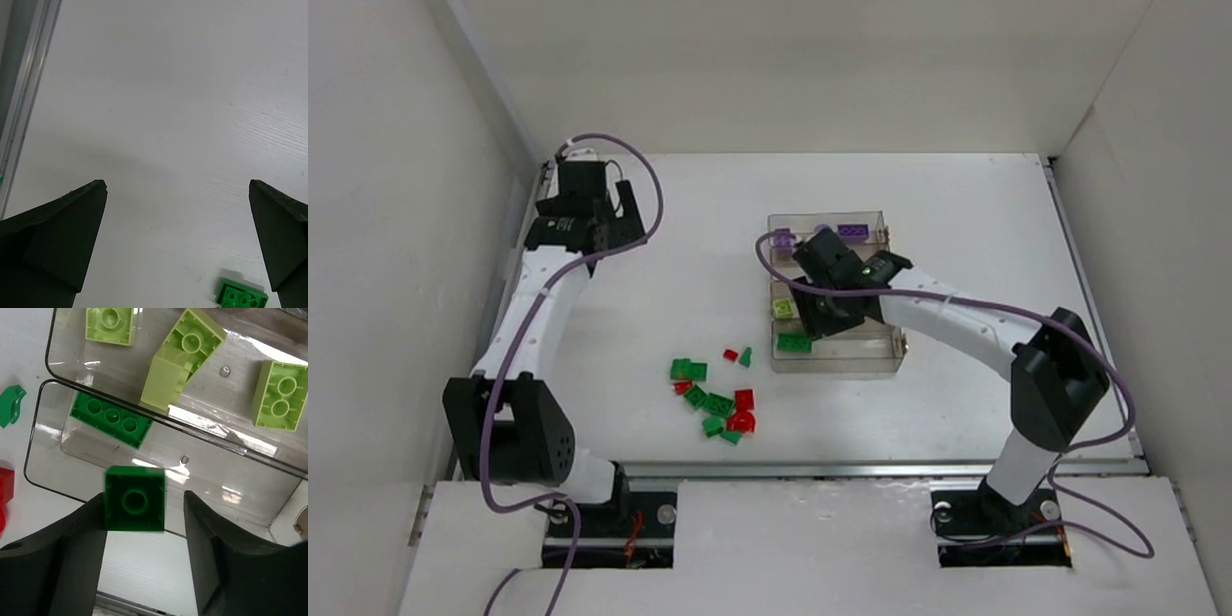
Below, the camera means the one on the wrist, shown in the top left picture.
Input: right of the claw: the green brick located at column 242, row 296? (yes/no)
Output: Yes
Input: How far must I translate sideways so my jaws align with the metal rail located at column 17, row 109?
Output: Roughly 23.7 centimetres left.
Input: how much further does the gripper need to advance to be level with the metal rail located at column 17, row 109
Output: 19.9 centimetres along the approach axis.
